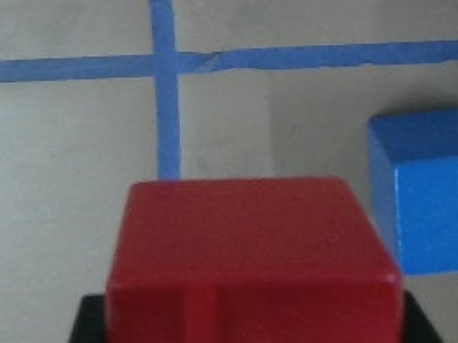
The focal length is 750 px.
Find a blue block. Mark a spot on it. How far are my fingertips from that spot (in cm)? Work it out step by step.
Where the fingertips would meet: at (244, 332), depth ≈ 16.0 cm
Blue block: at (447, 170), depth ≈ 27.9 cm
Ahead = object depth − fingertip depth = 27.9 − 16.0 = 11.9 cm
Right of the fingertips ≈ 8.4 cm
Down from the fingertips ≈ -1.7 cm
Straight-line distance = √(ahead² + right² + down²) = √(11.9² + 8.4² + (-1.7)²) = 14.7 cm
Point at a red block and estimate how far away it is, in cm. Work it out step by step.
Pixel: (256, 288)
Edges: (107, 313), (402, 313)
Span in pixels = 402 − 107 = 295 px
True span ≈ 5.1 cm
Depth = focal length × true span / span in pixels = 750 × 5.1 / 295 = 13.0 cm
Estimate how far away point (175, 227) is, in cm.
14.8
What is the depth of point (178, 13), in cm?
31.4
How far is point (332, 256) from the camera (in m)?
0.136
